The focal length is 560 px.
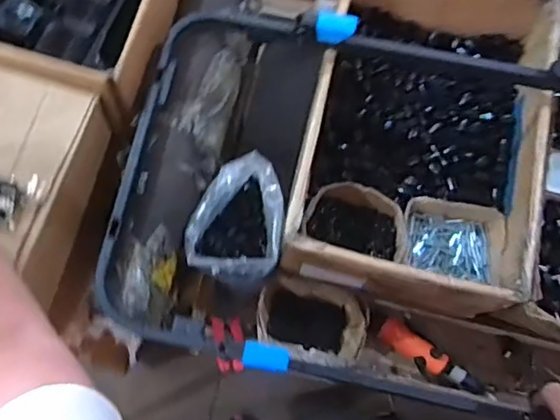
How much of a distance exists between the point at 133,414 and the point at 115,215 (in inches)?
29.32

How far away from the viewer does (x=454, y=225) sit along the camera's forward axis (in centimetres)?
94.1

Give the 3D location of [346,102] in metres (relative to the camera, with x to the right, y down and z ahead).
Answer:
(0.114, -0.186, 0.988)

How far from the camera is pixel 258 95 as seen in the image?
41.09 inches

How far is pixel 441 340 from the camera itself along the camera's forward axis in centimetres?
95.5

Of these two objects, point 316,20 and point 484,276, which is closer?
point 316,20

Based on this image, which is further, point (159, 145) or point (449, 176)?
point (449, 176)

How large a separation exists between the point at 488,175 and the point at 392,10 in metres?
0.34

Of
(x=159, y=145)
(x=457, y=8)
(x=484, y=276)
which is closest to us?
(x=159, y=145)

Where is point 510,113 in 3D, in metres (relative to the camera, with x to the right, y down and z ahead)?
(0.383, -0.161, 0.968)

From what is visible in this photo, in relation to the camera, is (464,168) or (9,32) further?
(464,168)

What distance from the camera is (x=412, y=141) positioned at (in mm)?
997

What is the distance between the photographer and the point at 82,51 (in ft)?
2.87

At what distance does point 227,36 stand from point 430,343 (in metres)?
0.59

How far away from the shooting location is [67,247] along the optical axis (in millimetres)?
797

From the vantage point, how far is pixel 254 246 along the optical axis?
862 millimetres

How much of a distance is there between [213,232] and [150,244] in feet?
0.41

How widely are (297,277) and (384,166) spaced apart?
244 mm

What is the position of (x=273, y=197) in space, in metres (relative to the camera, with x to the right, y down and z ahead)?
(-0.010, -0.018, 0.821)

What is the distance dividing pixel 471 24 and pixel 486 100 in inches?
5.71

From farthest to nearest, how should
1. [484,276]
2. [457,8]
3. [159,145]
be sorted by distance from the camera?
[457,8], [484,276], [159,145]

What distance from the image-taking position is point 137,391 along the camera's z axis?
1316 millimetres

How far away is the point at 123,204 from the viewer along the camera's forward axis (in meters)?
0.74
